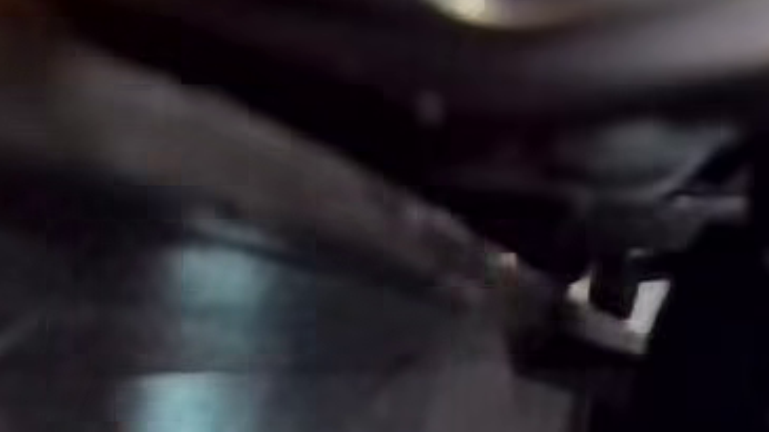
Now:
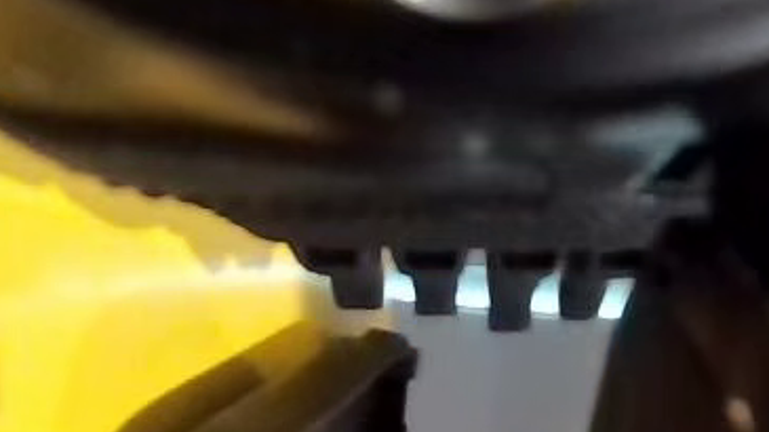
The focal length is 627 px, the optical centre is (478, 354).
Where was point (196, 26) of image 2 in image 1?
moved
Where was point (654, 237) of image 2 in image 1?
on the gripper
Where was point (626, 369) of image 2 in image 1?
on the gripper
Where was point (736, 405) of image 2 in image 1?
on the gripper
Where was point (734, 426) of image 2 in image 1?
on the gripper
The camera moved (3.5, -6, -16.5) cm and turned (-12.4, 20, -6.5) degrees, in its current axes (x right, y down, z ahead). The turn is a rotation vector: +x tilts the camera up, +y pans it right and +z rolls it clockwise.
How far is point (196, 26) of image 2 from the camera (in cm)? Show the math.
Match in image 1: it moved, so can't triangulate
Estimated depth ~ 4.9 cm
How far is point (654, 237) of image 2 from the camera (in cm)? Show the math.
Match in image 1: it moves with the camera, so can't triangulate
Estimated depth ~ 6.3 cm
